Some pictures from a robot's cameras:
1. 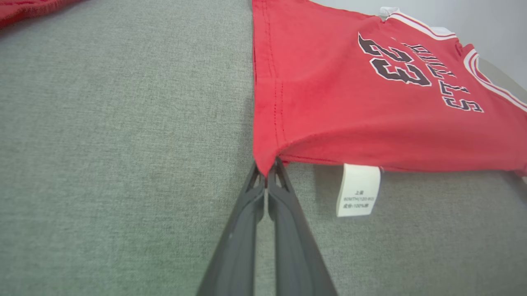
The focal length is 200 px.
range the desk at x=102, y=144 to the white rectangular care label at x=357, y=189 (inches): 6.2
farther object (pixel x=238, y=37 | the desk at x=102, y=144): pixel x=238, y=37
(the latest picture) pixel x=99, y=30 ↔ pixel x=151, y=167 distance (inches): 5.7
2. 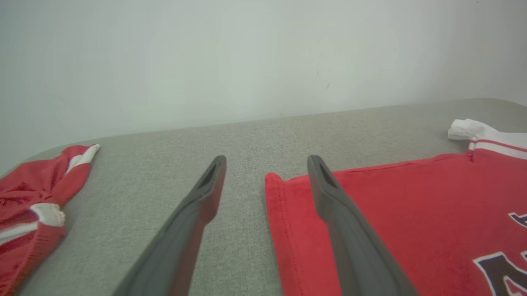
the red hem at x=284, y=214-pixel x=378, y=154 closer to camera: red hem at x=284, y=214
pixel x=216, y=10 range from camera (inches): 14.3
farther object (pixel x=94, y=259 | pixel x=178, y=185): pixel x=178, y=185
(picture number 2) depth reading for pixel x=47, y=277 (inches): 5.6
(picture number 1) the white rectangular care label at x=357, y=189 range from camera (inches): 4.6
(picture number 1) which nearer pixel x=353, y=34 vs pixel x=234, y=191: pixel x=234, y=191
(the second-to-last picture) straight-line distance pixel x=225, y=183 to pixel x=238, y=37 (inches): 6.1
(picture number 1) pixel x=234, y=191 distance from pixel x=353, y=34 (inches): 10.0
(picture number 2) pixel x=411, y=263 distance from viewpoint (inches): 5.7
